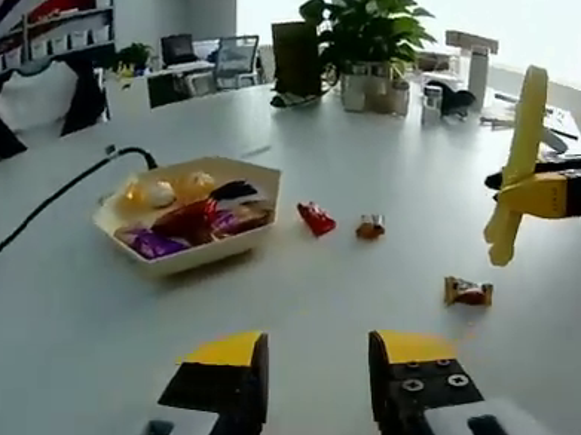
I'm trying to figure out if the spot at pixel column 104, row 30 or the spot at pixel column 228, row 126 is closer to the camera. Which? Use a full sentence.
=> Of the spot at pixel column 104, row 30 and the spot at pixel column 228, row 126, nearest the camera position is the spot at pixel column 228, row 126.
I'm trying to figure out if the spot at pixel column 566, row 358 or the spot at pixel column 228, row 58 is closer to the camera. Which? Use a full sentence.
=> Of the spot at pixel column 566, row 358 and the spot at pixel column 228, row 58, nearest the camera position is the spot at pixel column 566, row 358.
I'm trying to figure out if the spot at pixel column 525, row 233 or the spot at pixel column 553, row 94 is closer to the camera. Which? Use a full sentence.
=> Of the spot at pixel column 525, row 233 and the spot at pixel column 553, row 94, nearest the camera position is the spot at pixel column 525, row 233.
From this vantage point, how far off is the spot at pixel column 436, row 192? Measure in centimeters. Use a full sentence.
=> The distance between the camera and the spot at pixel column 436, row 192 comes out to 38.1 cm.
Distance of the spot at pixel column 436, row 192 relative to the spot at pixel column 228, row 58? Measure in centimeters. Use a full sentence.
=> The segment joining the spot at pixel column 228, row 58 and the spot at pixel column 436, row 192 has a length of 266.7 cm.
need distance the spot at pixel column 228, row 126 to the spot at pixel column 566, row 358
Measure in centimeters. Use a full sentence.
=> The vector from the spot at pixel column 228, row 126 to the spot at pixel column 566, row 358 has a length of 69.7 cm.
